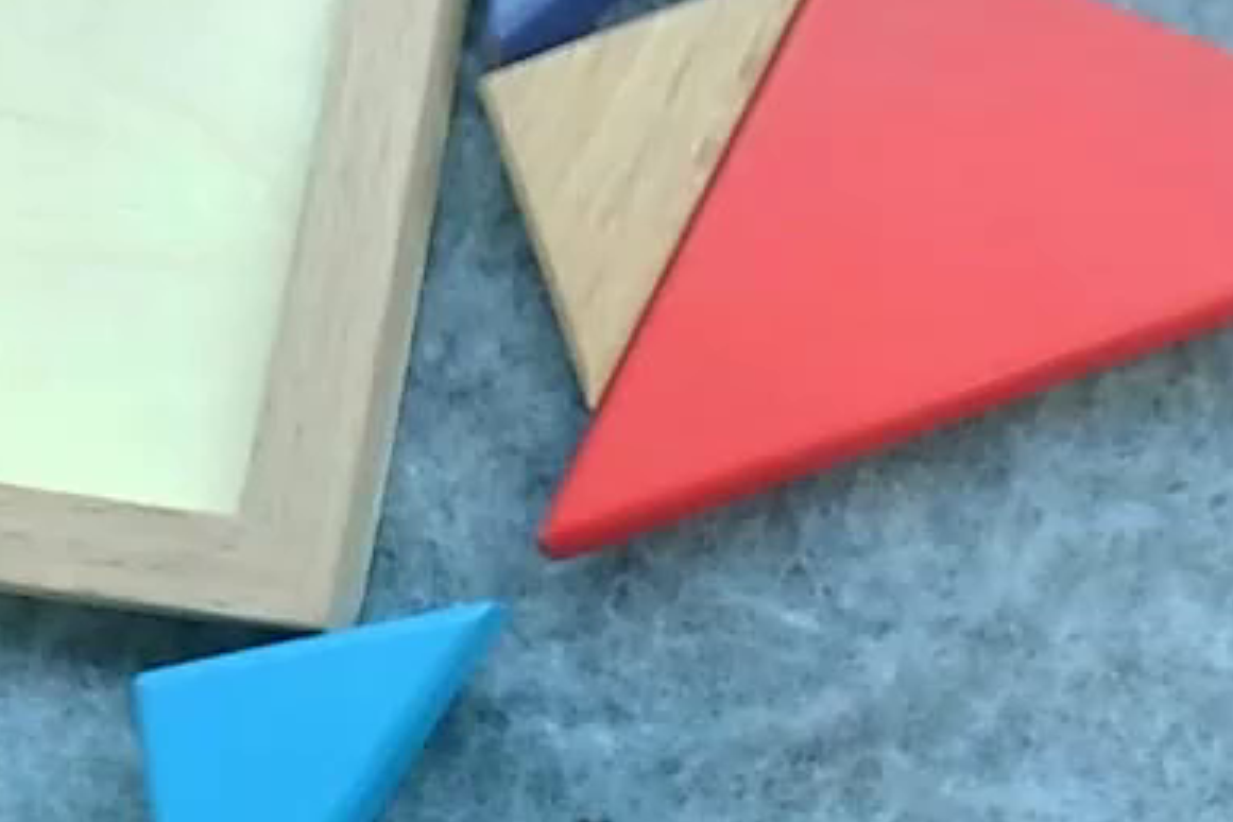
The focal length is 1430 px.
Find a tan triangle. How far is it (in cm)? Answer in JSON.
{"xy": [619, 119], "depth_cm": 13.4}
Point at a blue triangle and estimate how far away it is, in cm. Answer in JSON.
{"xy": [278, 747], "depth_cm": 12.9}
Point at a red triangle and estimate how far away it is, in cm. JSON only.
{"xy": [992, 183], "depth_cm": 13.0}
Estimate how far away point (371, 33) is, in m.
0.137
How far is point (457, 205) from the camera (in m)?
0.144
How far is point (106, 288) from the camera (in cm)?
14.0
